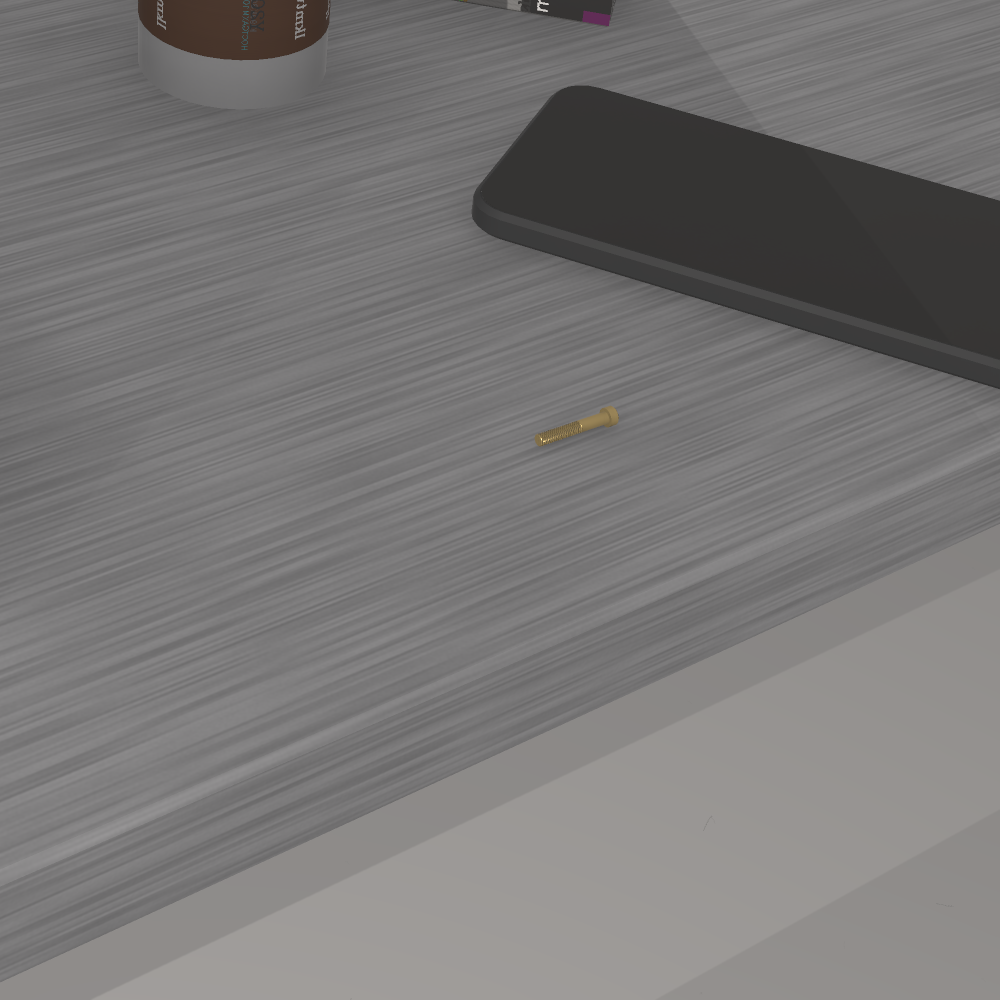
Give the depth of the bolt at (579,426) relative to the camera. (Unit: cm) Round it.
Answer: 52
Give the depth of the spot at pixel (119,69) relative to the camera. (Unit: cm) Round it.
Answer: 63
Give the depth of the spot at pixel (279,488) relative to the camera. (Unit: cm) Round it.
Answer: 50
Give the depth of the spot at pixel (197,103) relative to the camera. (Unit: cm) Round it.
Answer: 62
Give the depth of the spot at pixel (953,249) relative to the camera. (Unit: cm) Round it.
Answer: 59
Give the depth of the spot at pixel (689,226) relative to the camera. (Unit: cm) Round it.
Answer: 58
